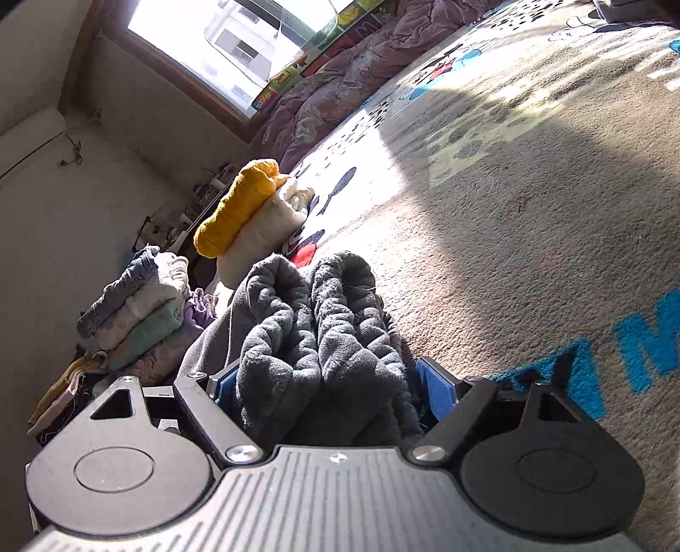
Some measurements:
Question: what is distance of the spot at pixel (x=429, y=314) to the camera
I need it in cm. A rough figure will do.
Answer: approx. 16 cm

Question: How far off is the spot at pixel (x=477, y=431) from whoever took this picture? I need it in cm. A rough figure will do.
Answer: approx. 7 cm

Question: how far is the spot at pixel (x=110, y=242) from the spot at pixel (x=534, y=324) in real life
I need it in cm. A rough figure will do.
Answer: approx. 211 cm

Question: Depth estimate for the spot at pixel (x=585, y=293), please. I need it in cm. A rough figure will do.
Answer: approx. 10 cm

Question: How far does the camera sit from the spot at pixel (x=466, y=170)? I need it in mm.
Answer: approx. 223 mm

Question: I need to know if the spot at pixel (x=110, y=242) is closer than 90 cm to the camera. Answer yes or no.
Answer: no

